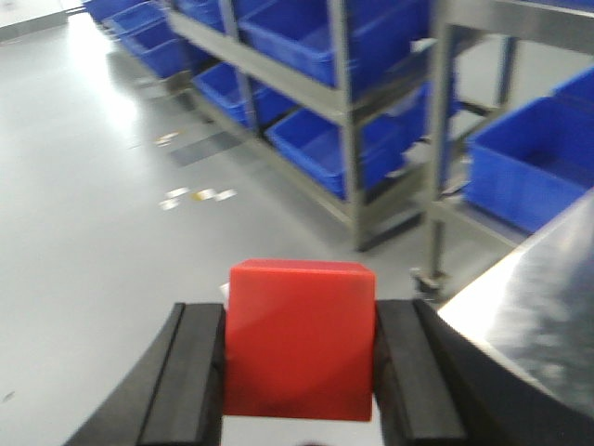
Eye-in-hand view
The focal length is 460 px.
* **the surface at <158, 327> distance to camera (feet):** 4.6
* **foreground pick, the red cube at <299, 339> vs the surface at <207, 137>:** red cube at <299, 339>
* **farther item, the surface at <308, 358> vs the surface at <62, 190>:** surface at <62, 190>
